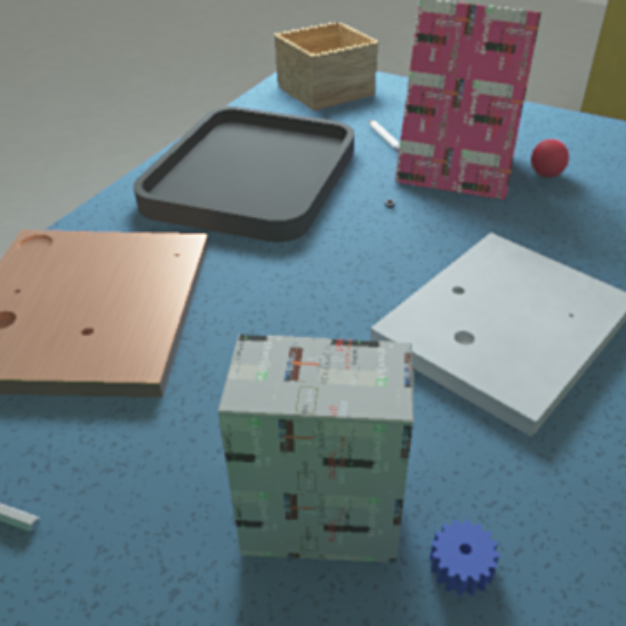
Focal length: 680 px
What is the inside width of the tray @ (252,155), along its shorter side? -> 17 centimetres.
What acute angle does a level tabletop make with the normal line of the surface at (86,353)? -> 90°.
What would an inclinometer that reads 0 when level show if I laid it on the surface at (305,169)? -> 0°.
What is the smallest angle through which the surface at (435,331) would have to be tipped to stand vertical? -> 90°.
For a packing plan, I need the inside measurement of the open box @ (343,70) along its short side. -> 9 centimetres.
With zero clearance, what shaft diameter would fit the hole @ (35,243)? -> 3 centimetres.
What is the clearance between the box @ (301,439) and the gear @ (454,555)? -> 2 centimetres.
